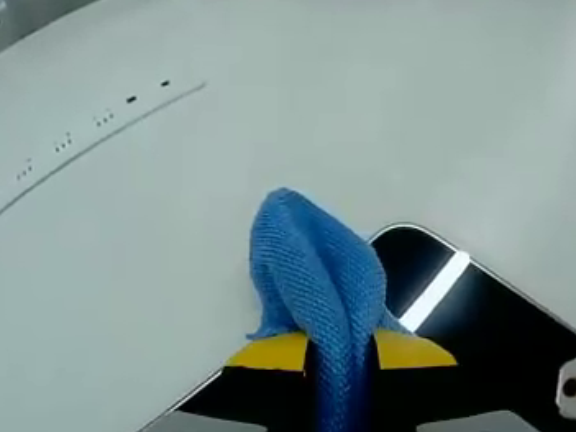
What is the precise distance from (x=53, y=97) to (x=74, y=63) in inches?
3.37

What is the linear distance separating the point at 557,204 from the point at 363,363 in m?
0.160

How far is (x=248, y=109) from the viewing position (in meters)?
0.240

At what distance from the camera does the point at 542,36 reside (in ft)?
1.046

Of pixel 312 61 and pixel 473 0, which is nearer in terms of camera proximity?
pixel 312 61

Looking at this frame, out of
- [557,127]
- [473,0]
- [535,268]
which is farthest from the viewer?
[473,0]

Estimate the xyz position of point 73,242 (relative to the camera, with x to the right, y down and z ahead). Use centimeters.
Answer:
(-12.9, 1.9, 17.8)

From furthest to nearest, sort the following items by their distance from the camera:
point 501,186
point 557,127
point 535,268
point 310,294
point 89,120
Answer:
1. point 89,120
2. point 557,127
3. point 501,186
4. point 535,268
5. point 310,294

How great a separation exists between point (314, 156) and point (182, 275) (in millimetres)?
101

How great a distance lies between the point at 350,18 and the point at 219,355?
1.193 feet

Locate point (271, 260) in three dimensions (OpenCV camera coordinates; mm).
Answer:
(-6, 17, 129)

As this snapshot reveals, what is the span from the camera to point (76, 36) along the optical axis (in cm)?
43.1

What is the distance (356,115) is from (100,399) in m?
0.225

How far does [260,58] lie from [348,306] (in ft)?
0.826

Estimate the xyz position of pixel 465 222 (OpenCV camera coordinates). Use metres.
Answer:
(0.091, 0.005, 0.163)

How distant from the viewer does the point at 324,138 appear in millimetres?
213

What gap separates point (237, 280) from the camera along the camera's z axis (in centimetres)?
15.7

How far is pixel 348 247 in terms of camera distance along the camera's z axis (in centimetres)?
13.1

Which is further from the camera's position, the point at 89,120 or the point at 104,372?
the point at 89,120

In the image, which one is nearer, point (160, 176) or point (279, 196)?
point (279, 196)

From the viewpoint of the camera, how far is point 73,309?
0.497 ft

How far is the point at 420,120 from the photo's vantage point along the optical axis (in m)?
0.217

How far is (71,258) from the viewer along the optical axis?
0.561 feet
